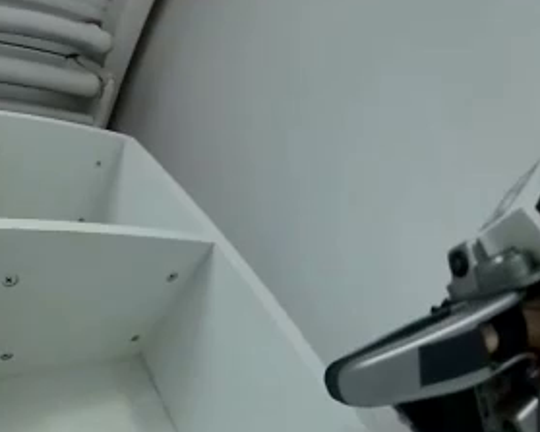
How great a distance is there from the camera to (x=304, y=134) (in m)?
0.704

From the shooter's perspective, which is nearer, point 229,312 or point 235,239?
point 229,312

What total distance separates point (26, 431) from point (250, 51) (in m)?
0.971

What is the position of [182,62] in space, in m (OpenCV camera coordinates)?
(-0.262, -0.543, 1.002)

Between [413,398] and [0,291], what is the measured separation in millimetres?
311

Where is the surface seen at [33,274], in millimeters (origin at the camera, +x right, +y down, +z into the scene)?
(-202, 39, 197)

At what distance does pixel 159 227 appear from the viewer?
1.367 ft

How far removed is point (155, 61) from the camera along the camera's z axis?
43.52 inches

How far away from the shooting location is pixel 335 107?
0.670 meters

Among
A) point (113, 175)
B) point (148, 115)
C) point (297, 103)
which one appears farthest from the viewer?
point (148, 115)

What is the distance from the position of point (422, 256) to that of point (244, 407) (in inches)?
16.07

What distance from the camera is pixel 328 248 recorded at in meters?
0.631

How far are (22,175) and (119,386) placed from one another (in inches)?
15.58

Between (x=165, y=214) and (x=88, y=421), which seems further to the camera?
(x=165, y=214)

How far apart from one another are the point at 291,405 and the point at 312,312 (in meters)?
0.363

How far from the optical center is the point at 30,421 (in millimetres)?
206

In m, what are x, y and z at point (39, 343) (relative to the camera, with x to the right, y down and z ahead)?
(-0.259, 0.135, 0.241)

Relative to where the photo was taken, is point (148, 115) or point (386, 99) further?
point (148, 115)

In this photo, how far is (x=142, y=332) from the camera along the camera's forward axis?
367 mm

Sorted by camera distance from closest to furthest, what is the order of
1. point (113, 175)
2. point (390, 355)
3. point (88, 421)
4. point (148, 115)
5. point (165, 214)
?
point (390, 355), point (88, 421), point (165, 214), point (113, 175), point (148, 115)

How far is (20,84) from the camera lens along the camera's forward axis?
76.7cm

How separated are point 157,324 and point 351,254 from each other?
0.396m

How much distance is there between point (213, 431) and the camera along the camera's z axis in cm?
30.3
